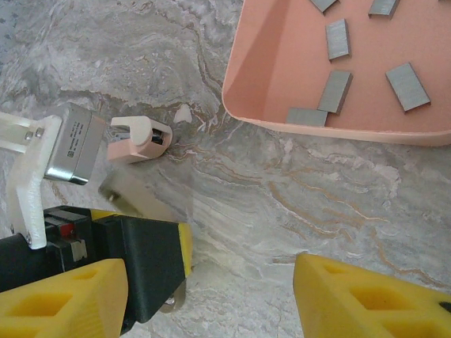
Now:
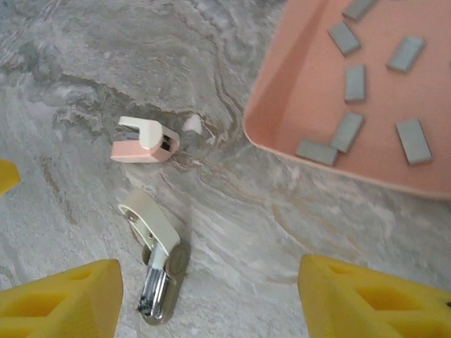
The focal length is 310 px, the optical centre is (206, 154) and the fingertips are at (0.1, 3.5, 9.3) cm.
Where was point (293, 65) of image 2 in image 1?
[272, 33]
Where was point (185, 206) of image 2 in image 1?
[184, 198]
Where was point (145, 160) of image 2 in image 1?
[140, 157]
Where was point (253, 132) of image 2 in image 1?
[235, 107]
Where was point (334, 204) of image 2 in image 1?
[332, 170]
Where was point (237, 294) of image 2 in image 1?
[244, 280]
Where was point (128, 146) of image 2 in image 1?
[121, 145]
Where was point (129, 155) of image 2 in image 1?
[123, 154]
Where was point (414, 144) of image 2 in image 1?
[409, 90]
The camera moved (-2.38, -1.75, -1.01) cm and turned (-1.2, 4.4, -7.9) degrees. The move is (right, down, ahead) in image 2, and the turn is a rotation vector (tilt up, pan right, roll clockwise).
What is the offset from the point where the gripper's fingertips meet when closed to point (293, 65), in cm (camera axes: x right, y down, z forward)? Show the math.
Same point in image 1: (272, 33)
Lens distortion: small
With the camera's turn undone = (272, 33) rotated by (1.2, -4.4, 7.9) degrees = (264, 36)
Shift in x = 264 - 293 = -29 px
Pixels from centre = 264 - 206 = 58 px
Depth = (focal length * move right - pixels from centre * move ahead) / shift = (310 * (-2.38) - 58 * (-1.01)) / (-29) = (-737.8 - (-58.58)) / (-29) = -679.22 / (-29) = 23.4 cm
Right of the camera = (x - centre x) * depth / focal length = (293 - 206) * 23.4 / 310 = 6.6 cm
Down from the camera = (y - centre y) * depth / focal length = (65 - 154) * 23.4 / 310 = -6.7 cm
Offset = (right, down, depth) - fingertips = (6.6, -6.7, 23.4) - (0.1, 3.5, 9.3) = (6.5, -10.2, 14.1) cm
Between the fingers? no
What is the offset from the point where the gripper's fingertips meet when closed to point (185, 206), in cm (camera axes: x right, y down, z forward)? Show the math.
Same point in image 1: (184, 198)
Lens distortion: small
With the camera's turn undone = (184, 198) rotated by (1.2, -4.4, 7.9) degrees = (155, 187)
Shift in x = 155 - 185 = -30 px
Pixels from centre = 155 - 206 = -51 px
Depth = (focal length * move right - pixels from centre * move ahead) / shift = (310 * (-2.38) - (-51) * (-1.01)) / (-30) = (-737.8 - 51.51) / (-30) = -789.31 / (-30) = 26.3 cm
Right of the camera = (x - centre x) * depth / focal length = (185 - 206) * 26.3 / 310 = -1.8 cm
Down from the camera = (y - centre y) * depth / focal length = (206 - 154) * 26.3 / 310 = 4.4 cm
Offset = (right, down, depth) - fingertips = (-1.8, 4.4, 26.3) - (0.1, 3.5, 9.3) = (-1.9, 0.9, 17.0) cm
Between the fingers? no
